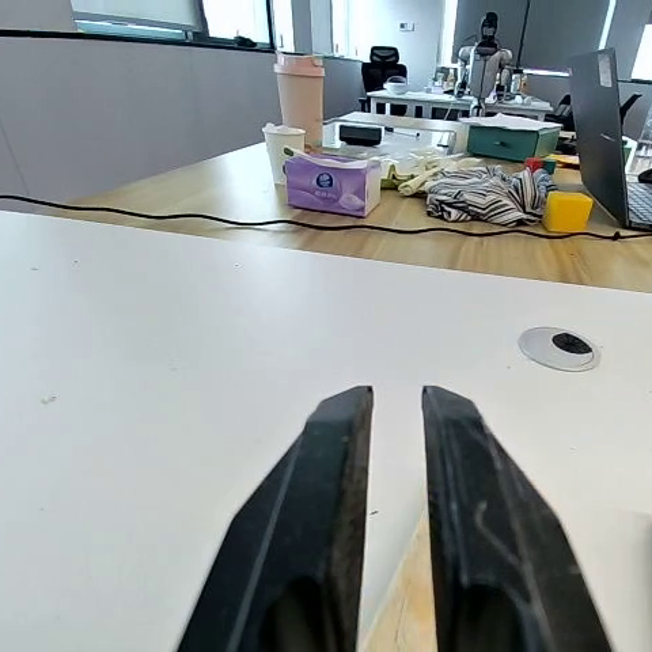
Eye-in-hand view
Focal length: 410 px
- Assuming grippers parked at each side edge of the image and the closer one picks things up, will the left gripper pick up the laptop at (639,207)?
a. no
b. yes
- a. no
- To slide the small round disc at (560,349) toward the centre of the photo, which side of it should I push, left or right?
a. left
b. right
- b. right
